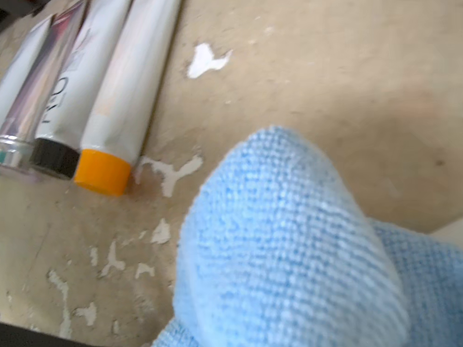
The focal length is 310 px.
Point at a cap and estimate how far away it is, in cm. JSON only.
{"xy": [103, 172], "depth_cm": 18.0}
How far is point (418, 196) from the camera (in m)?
0.112
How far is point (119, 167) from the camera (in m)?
0.184
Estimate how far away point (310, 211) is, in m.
0.063
